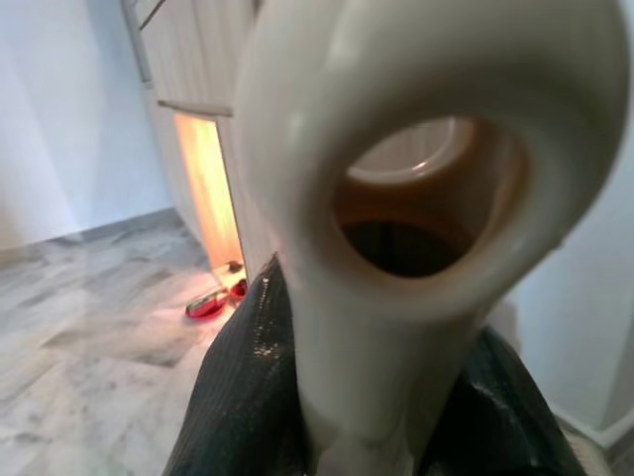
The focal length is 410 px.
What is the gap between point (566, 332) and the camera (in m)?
0.812

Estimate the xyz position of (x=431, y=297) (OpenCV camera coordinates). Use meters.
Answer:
(0.016, 0.009, 0.058)

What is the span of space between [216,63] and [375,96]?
3.044ft

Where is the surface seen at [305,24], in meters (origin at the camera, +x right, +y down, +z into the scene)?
(-0.002, -0.028, 0.054)

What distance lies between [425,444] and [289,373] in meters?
0.024

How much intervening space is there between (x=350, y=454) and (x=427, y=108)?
0.049 m

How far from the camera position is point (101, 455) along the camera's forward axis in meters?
0.992

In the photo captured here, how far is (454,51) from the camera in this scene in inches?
2.05

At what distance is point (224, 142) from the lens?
986mm

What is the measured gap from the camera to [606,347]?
0.760m

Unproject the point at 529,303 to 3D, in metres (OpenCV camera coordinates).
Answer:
(0.453, 0.142, 0.858)

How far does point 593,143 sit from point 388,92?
27 millimetres

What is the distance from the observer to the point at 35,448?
3.421 ft

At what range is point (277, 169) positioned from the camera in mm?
55

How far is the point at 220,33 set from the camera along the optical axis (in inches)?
31.74

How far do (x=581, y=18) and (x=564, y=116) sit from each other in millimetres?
12

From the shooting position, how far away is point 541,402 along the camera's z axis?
6.7cm
